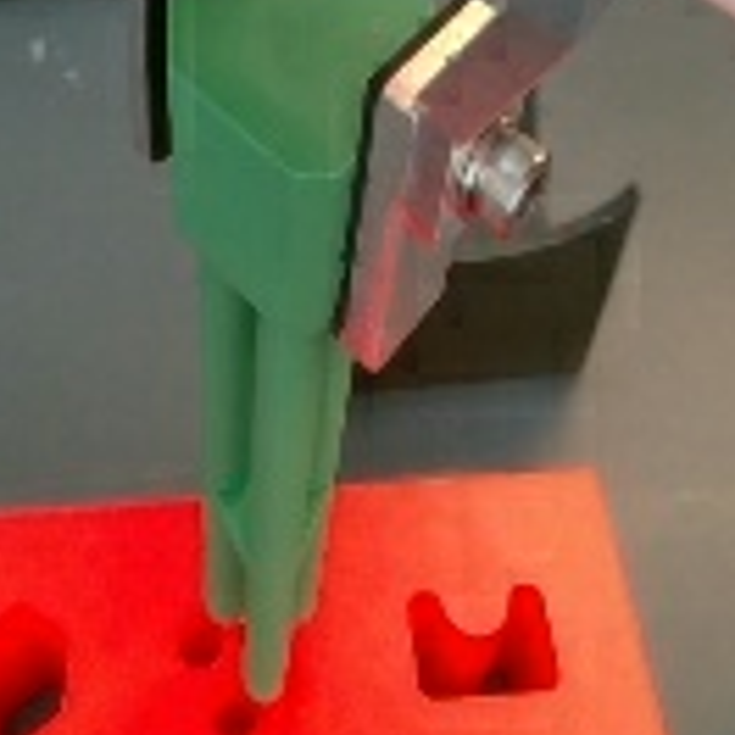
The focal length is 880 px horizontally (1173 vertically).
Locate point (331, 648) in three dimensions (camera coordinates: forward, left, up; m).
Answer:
(0.263, 0.011, -0.063)

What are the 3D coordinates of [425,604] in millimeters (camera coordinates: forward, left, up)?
(278, -17, -55)

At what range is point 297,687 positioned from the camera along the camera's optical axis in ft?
0.841

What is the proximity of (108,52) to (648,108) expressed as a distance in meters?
0.283

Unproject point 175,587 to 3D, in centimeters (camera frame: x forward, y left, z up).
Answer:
(26.7, 6.0, -5.2)

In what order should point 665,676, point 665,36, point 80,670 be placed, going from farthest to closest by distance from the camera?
point 665,36 > point 665,676 > point 80,670

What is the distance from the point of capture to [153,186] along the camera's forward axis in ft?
1.373

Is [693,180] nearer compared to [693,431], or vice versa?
[693,431]

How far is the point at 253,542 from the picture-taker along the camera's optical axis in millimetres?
185

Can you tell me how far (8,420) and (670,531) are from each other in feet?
0.871

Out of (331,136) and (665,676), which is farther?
(665,676)

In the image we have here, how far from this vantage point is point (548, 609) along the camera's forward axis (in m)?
0.276

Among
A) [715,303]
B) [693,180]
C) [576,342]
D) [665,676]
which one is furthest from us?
[693,180]

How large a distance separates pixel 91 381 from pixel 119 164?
0.102 meters

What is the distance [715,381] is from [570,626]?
0.496 ft

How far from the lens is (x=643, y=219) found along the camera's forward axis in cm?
43.1

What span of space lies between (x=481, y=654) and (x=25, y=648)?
0.145m

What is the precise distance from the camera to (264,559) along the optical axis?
0.185m

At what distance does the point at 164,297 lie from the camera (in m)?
0.386

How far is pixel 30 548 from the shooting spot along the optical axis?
0.878 feet

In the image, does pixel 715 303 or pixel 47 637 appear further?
pixel 715 303

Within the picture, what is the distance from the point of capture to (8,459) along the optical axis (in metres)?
0.340
